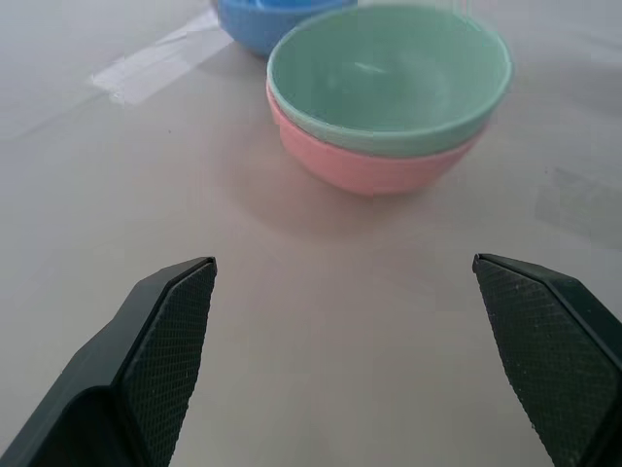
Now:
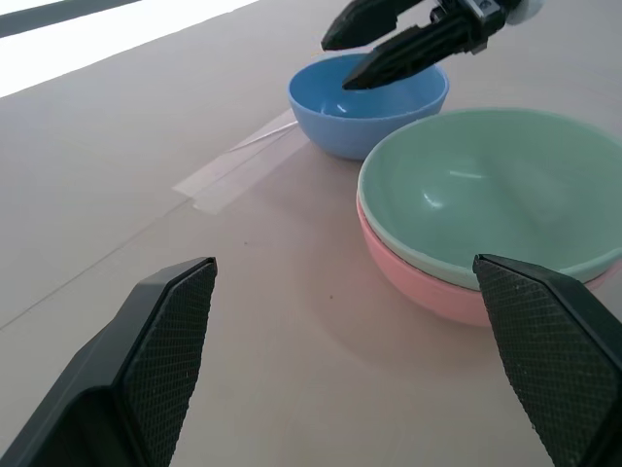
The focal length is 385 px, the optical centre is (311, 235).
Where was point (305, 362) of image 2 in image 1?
[223, 229]
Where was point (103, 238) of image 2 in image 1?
[12, 129]
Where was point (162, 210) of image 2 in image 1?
[77, 102]
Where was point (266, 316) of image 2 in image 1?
[187, 194]
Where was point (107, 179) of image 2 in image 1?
[9, 70]
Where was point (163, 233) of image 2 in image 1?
[79, 124]
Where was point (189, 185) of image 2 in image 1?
[104, 78]
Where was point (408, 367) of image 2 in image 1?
[313, 230]
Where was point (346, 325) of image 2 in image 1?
[260, 199]
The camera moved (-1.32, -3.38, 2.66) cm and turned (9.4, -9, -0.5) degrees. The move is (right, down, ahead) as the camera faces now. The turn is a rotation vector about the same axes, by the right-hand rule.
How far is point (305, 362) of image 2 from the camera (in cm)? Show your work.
In image 1: (223, 229)
Lens distortion: small
Without the rotation = (223, 229) rotated by (-9.4, 9, 0.5) degrees = (284, 292)
Disparity in y = 292 − 362 = -70 px
Pixels from centre = 292 − 235 = 57 px
Depth = (focal length × move down − pixels from centre × move ahead) ÷ disparity = (385 × (-3.38) − 57 × 2.66) ÷ (-70) = (-1301.3 − 151.62) ÷ (-70) = -1452.92 ÷ (-70) = 20.8 cm
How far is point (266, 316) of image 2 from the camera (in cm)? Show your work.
In image 1: (187, 194)
Lens distortion: small
Without the rotation = (187, 194) rotated by (-9.4, 9, 0.5) degrees = (252, 257)
Disparity in y = 257 − 316 = -59 px
Pixels from centre = 257 − 235 = 22 px
Depth = (focal length × move down − pixels from centre × move ahead) ÷ disparity = (385 × (-3.38) − 22 × 2.66) ÷ (-59) = (-1301.3 − 58.52) ÷ (-59) = -1359.82 ÷ (-59) = 23.0 cm
